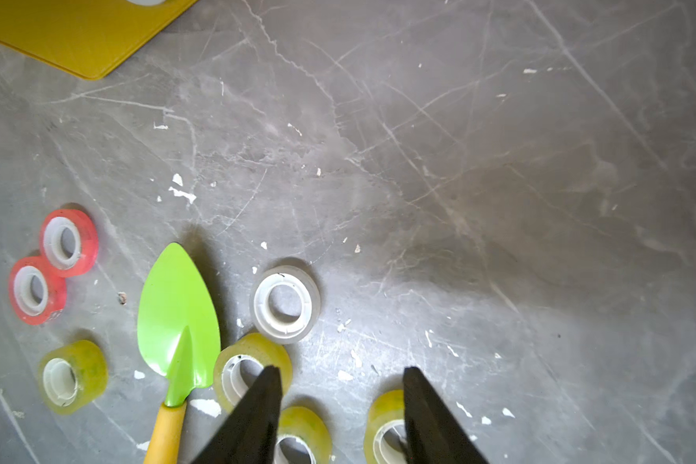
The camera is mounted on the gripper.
Starting above the bright green plastic trowel, does the gripper need to move right in the image to reach the yellow roll located at (x=72, y=381)? no
If a person described the bright green plastic trowel as being to the left of the yellow roll located at (x=72, y=381) here, did they make an error? yes
Would shifting the gripper to the left, as the camera sees it, shrink its sideways misalignment with the smaller stored roll located at (x=69, y=228)? yes
If a loop walks image rows from top to bottom, which of the yellow roll located at (x=72, y=381) or the smaller stored roll located at (x=69, y=228) does it hit last? the yellow roll
If the image centre were the origin and the x-axis pointed right, would the smaller stored roll located at (x=69, y=228)'s x value be positive or negative? negative
